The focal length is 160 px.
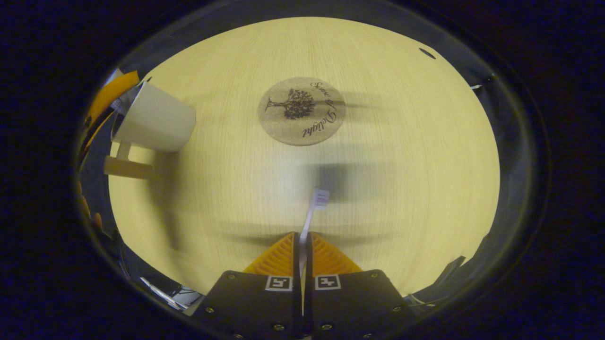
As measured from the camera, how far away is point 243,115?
14.8cm

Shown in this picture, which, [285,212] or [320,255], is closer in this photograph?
[320,255]

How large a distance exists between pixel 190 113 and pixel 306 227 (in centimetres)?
20.7

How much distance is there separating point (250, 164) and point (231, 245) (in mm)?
109

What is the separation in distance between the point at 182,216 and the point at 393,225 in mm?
260

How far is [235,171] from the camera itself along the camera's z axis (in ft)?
0.480

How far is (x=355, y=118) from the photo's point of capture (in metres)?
0.142

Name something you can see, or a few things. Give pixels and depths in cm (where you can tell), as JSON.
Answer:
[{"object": "white cup", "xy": [154, 123]}, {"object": "white toothbrush", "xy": [320, 196], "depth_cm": 14.2}, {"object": "desktop", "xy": [416, 156], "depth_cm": 13.6}, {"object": "coaster", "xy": [301, 111], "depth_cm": 14.5}]

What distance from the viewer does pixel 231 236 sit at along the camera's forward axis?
0.144 metres

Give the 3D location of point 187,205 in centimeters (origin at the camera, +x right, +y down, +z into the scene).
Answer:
(-14.7, 4.5, 14.7)

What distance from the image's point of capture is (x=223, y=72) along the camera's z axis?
154 millimetres

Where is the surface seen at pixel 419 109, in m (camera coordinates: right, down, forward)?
(0.151, -0.095, 0.137)

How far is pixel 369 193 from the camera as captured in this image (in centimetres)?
14.0

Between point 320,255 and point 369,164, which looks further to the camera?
point 369,164

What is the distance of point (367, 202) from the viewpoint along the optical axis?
140 millimetres

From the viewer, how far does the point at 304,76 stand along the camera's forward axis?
0.146m

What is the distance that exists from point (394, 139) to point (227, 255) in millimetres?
246
